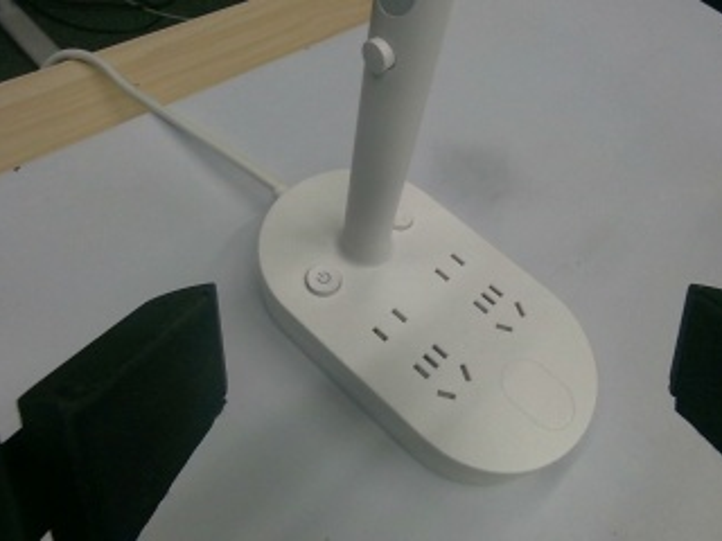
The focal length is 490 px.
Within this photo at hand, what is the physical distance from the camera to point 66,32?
1.46 meters

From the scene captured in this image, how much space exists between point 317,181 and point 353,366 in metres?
0.10

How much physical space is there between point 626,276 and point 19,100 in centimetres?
39.8

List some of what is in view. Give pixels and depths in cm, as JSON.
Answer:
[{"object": "round power button", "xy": [323, 280], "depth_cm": 22.3}]

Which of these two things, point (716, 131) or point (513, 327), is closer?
point (513, 327)

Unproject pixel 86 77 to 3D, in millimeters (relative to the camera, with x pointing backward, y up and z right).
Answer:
(-347, 131, -185)

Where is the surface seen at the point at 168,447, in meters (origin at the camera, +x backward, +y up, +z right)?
(-0.075, -0.026, -0.029)

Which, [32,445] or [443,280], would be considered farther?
[443,280]

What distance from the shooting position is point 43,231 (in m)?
0.26

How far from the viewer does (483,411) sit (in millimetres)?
202

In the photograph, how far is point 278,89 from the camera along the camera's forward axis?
1.092 feet

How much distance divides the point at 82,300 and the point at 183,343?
19.5 cm

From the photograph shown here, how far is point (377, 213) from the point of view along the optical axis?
0.20 meters

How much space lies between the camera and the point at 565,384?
0.21 metres

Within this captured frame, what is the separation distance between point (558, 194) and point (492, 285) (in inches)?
4.60

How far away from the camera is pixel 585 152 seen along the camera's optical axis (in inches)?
13.20

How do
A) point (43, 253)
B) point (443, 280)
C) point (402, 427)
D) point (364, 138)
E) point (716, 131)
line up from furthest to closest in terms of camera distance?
point (716, 131), point (43, 253), point (443, 280), point (402, 427), point (364, 138)

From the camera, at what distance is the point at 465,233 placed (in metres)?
0.25
